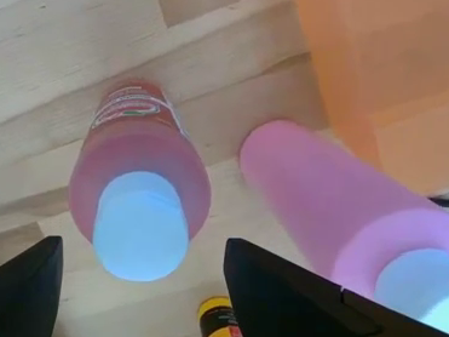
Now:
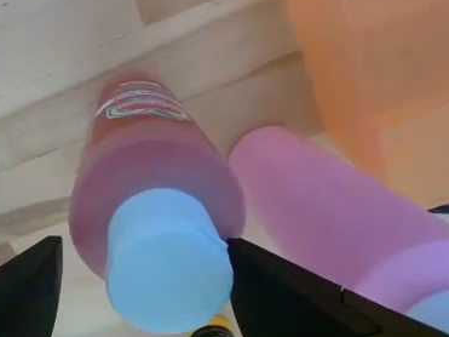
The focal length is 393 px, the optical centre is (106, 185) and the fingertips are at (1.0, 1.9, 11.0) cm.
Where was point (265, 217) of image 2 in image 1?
[271, 199]
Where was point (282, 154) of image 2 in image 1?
[289, 144]
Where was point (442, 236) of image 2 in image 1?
[417, 205]
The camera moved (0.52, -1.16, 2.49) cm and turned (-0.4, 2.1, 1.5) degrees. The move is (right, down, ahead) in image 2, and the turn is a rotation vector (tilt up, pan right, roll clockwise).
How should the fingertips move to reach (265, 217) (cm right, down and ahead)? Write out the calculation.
Match in image 1: (271, 199)
Lens distortion: small
Without the rotation = (271, 199) rotated by (0.4, -2.1, -1.5) degrees = (255, 192)
Shift in y = 192 − 217 = -25 px
Pixels from centre = 192 − 185 = 7 px
Depth = (focal length × move down − pixels from centre × move ahead) ÷ shift = (393 × (-1.16) − 7 × 2.49) ÷ (-25) = (-455.88 − 17.43) ÷ (-25) = -473.31 ÷ (-25) = 18.9 cm
Right of the camera = (x − centre x) × depth ÷ focal length = (265 − 106) × 18.9 ÷ 393 = 7.6 cm
Down from the camera = (y − centre y) × depth ÷ focal length = (217 − 185) × 18.9 ÷ 393 = 1.5 cm
Offset = (right, down, depth) − fingertips = (7.6, 1.5, 18.9) − (1.0, 1.9, 11.0) = (6.6, -0.4, 7.9) cm
Would the fingertips close on that exact spot? no
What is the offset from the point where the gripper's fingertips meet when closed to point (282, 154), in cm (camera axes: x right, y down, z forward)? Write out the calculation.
Match in image 1: (289, 144)
Lens distortion: small
Without the rotation = (289, 144) rotated by (0.4, -2.1, -1.5) degrees = (271, 137)
Shift in y = 137 − 154 = -17 px
Pixels from centre = 137 − 185 = -48 px
Depth = (focal length × move down − pixels from centre × move ahead) ÷ shift = (393 × (-1.16) − (-48) × 2.49) ÷ (-17) = (-455.88 − (-119.52)) ÷ (-17) = -336.36 ÷ (-17) = 19.8 cm
Right of the camera = (x − centre x) × depth ÷ focal length = (282 − 106) × 19.8 ÷ 393 = 8.9 cm
Down from the camera = (y − centre y) × depth ÷ focal length = (154 − 185) × 19.8 ÷ 393 = -1.6 cm
Offset = (right, down, depth) − fingertips = (8.9, -1.6, 19.8) − (1.0, 1.9, 11.0) = (7.9, -3.5, 8.8) cm
Would the fingertips close on that exact spot? no
